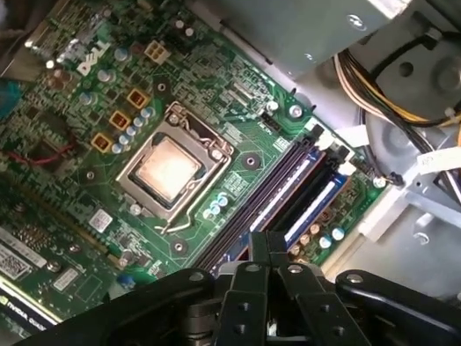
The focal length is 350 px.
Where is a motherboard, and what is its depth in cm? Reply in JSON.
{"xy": [148, 147], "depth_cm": 22.3}
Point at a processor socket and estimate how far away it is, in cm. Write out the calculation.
Location: (183, 157)
Edges: (142, 204), (206, 126)
Size in pixels = √((206 − 142)² + (204 − 126)²) = 101 px
Real size ≈ 6.6 cm
Depth = focal length × real size ÷ size in pixels = 350 × 6.6 ÷ 101 = 22.9 cm
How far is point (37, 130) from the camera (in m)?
0.227
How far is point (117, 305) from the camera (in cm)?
9.0
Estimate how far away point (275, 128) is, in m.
0.221
